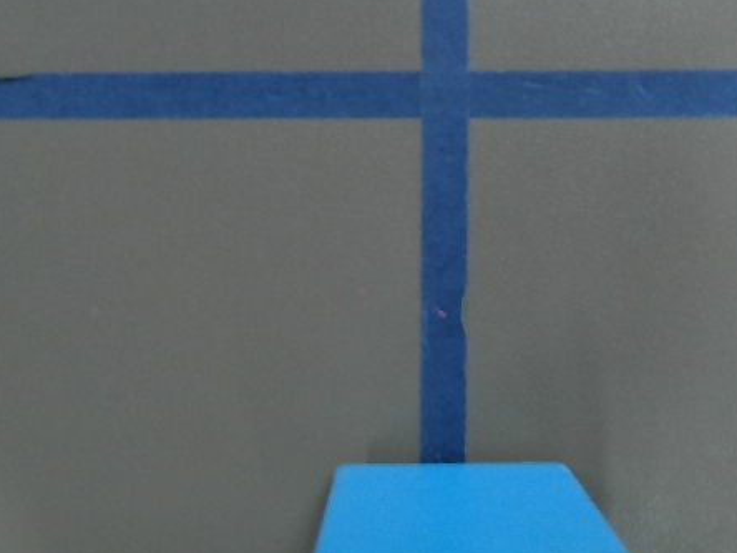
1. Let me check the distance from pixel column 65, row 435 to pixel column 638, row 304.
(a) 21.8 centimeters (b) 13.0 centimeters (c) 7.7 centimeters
(b)
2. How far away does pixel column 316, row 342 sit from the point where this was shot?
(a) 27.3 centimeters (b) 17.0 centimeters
(b)
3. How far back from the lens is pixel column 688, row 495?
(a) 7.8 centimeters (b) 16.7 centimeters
(b)
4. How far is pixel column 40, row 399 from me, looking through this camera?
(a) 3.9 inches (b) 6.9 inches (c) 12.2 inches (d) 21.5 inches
(b)
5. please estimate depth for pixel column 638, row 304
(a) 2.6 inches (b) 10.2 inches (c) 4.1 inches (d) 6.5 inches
(d)
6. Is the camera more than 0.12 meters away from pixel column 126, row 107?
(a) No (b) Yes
(b)
